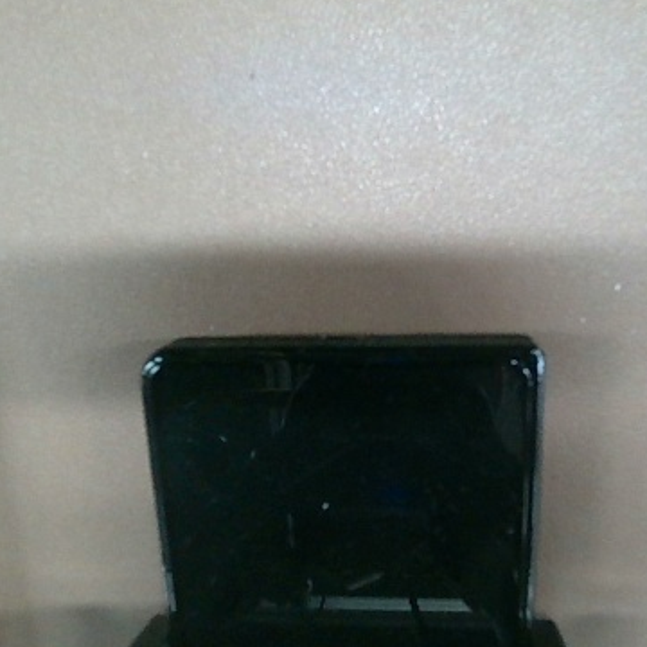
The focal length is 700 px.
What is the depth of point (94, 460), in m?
0.14
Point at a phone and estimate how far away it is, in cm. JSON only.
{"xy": [347, 480], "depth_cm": 12.9}
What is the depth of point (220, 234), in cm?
13.2
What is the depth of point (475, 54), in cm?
12.4
